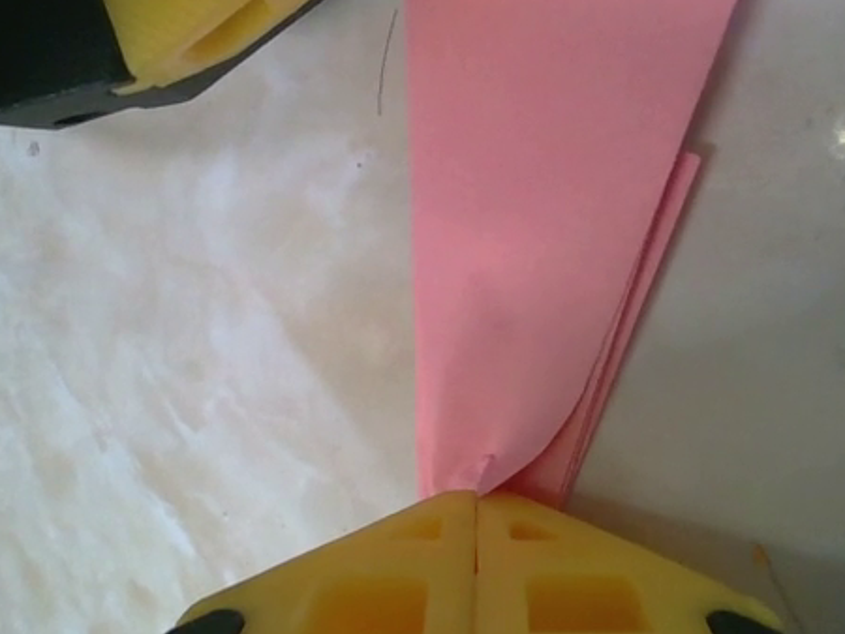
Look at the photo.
Where does the paper at pixel column 569, row 113 sit laterally compared with the fingertips? (Unit: centimeters) Just the number. Positive means right.
1
